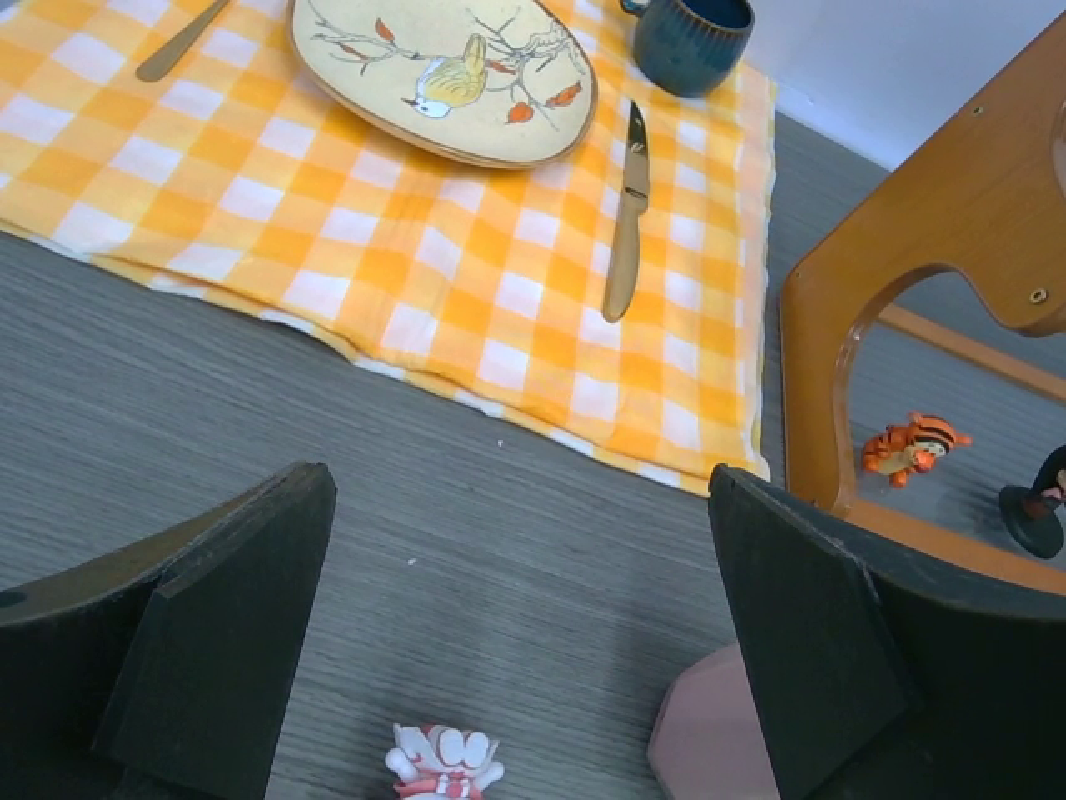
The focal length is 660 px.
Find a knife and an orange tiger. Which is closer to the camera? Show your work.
Knife: at (623, 265), depth ≈ 39.8 cm
Orange tiger: at (908, 449), depth ≈ 34.2 cm
Compare the depths: 34.2 < 39.8
Answer: orange tiger
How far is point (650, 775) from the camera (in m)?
0.268
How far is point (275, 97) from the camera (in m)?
0.365
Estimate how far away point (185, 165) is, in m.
0.322
